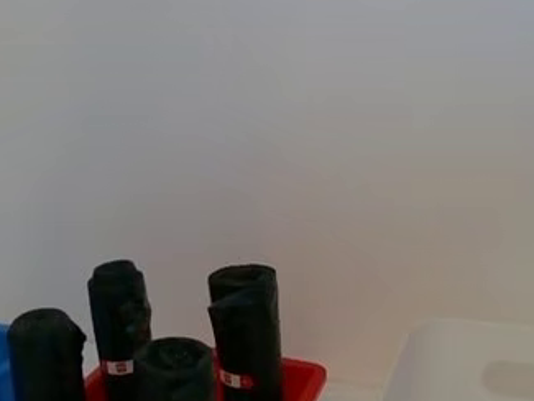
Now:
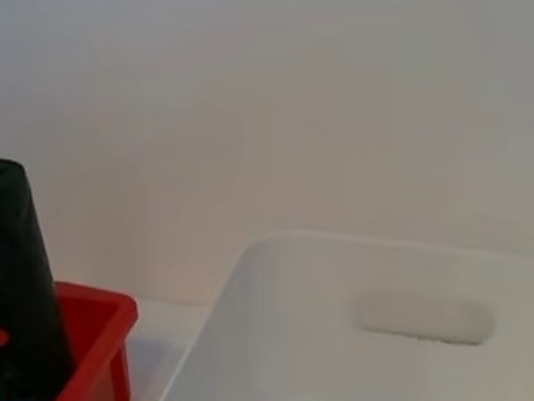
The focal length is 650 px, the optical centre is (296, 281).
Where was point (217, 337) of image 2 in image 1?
[397, 384]
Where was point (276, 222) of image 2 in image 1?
[418, 318]
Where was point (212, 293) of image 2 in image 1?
[365, 374]
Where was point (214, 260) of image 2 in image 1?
[368, 348]
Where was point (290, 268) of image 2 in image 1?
[439, 345]
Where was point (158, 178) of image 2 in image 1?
[331, 285]
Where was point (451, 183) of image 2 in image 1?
out of view
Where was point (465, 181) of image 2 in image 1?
out of view
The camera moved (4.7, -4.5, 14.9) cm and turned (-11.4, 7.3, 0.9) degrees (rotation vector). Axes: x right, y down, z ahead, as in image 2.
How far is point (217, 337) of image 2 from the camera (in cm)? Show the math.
In image 1: (397, 384)
Lens distortion: small
Without the rotation = (397, 384) rotated by (11.4, -7.3, -0.9) degrees = (313, 252)
Parallax in x = 313 − 217 = 96 px
Pixels from centre = 313 − 296 = 17 px
Depth = (focal length × move right − pixels from centre × move ahead) / parallax = (650 × 4.7 − 17 × 14.9) / 96 = (3055 − 253.3) / 96 = 2801.7 / 96 = 29.2 cm
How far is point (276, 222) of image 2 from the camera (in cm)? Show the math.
In image 1: (418, 318)
Lens distortion: small
Without the rotation = (418, 318) rotated by (11.4, -7.3, -0.9) degrees = (334, 187)
Parallax in x = 334 − 276 = 58 px
Pixels from centre = 334 − 296 = 38 px
Depth = (focal length × move right − pixels from centre × move ahead) / parallax = (650 × 4.7 − 38 × 14.9) / 58 = (3055 − 566.2) / 58 = 2488.8 / 58 = 42.9 cm
